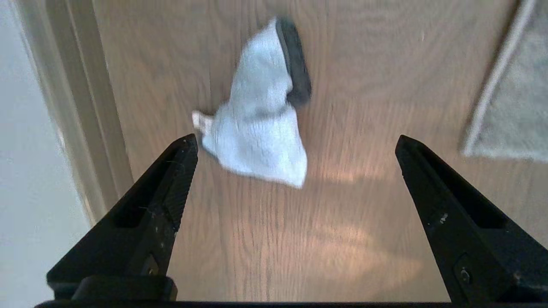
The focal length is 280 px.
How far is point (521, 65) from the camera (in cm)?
25.2
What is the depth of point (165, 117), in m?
0.318
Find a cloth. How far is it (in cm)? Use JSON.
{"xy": [259, 128], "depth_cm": 22.3}
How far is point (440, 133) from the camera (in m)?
0.298
